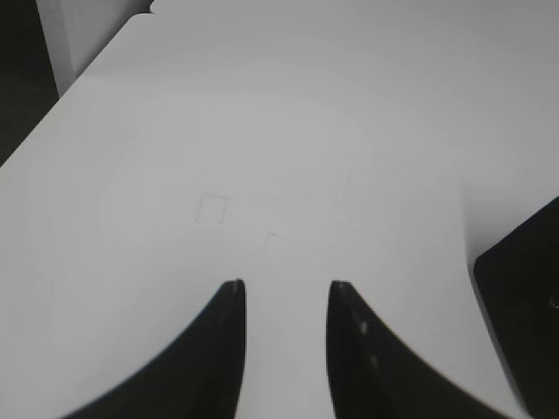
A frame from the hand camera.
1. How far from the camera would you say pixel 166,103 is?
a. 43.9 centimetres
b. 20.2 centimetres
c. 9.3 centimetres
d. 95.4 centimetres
a. 43.9 centimetres
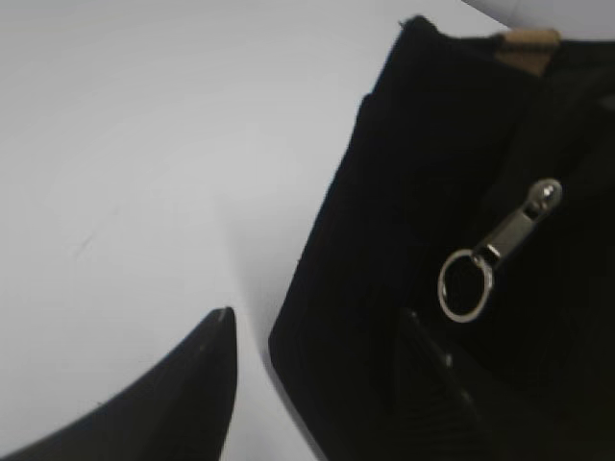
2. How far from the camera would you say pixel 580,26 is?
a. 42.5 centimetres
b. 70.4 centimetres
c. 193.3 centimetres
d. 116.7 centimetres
b. 70.4 centimetres
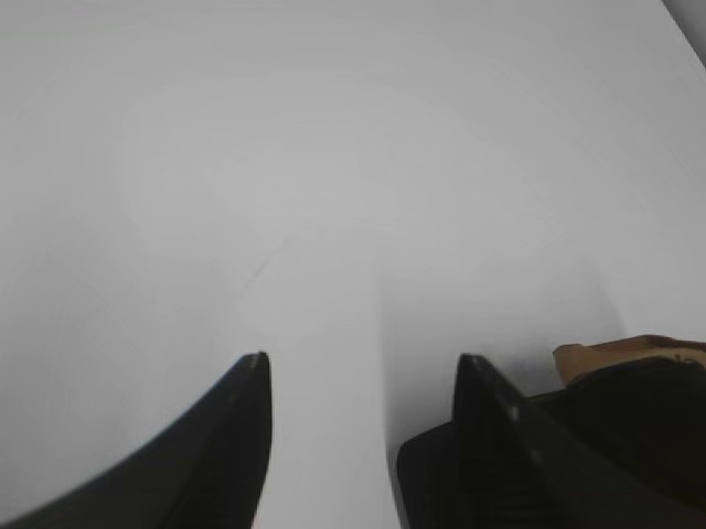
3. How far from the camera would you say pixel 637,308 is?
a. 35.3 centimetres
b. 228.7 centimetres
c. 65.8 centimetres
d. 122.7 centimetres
a. 35.3 centimetres
